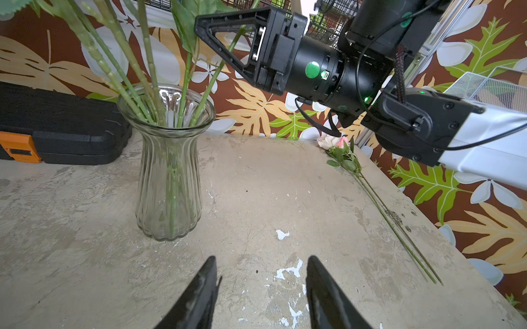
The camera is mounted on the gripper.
Taking the vase as zero, is the gripper's sideways error toward the camera's right or left?
Options: right | left
Answer:
right
Is there more horizontal room between the vase and the right edge of the photo than between it and the left edge?
Options: yes | no
Answer:
yes
